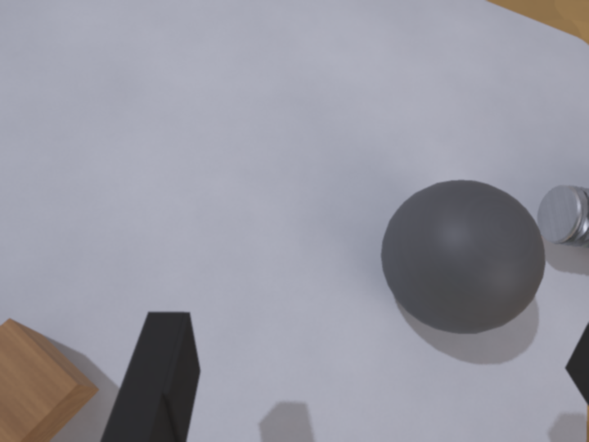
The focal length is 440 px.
Q: Estimate how far from the lens the block @ [37, 385] is. (in inches) Just the number.
A: 4.9
Q: camera to point [339, 367] distance pls
(in inches) Just the number.
A: 6.7
Q: Which has more distance from the camera: point [325, 119] or the ball @ [463, 256]?
A: point [325, 119]
Q: Estimate the camera's range to point [163, 48]. (in inches) Just the number.
A: 8.5
